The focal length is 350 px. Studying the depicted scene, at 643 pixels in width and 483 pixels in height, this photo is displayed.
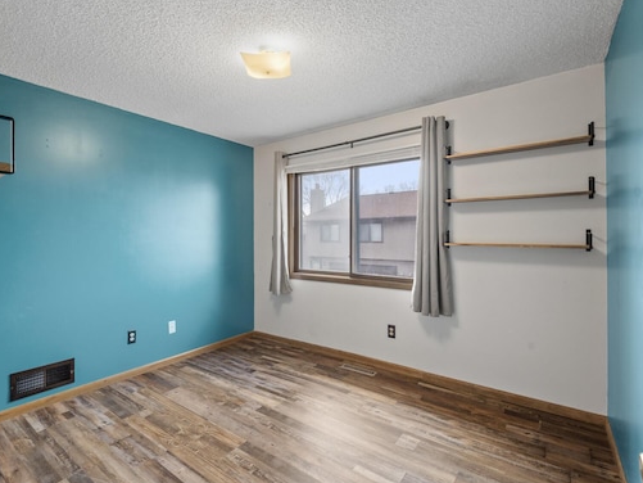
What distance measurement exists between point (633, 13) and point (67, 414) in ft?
12.7

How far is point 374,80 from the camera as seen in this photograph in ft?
8.46

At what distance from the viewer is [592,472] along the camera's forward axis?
6.41ft

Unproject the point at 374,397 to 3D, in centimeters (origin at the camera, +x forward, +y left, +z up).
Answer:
(273, -40, -121)

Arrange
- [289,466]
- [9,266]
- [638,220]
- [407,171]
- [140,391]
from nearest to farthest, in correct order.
[638,220], [289,466], [9,266], [140,391], [407,171]

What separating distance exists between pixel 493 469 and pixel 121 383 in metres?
2.78

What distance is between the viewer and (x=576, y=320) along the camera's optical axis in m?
2.50

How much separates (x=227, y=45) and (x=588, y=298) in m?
2.81

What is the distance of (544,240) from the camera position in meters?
2.60

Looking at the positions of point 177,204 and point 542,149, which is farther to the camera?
point 177,204

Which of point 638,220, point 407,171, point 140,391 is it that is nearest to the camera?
point 638,220

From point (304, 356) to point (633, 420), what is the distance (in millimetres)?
2536

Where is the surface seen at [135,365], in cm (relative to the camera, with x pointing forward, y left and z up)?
(300, 169, -112)

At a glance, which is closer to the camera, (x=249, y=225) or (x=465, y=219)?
(x=465, y=219)

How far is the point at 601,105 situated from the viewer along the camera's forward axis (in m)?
2.43

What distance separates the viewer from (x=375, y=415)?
2.46 meters

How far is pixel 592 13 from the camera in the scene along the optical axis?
1.91 m

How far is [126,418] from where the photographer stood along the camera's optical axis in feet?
7.50

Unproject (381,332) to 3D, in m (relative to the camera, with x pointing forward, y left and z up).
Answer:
(3.36, -0.56, -0.86)

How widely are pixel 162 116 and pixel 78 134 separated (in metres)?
0.73

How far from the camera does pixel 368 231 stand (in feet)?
11.9

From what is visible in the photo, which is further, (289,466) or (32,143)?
(32,143)

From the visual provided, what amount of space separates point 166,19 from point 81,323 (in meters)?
2.31
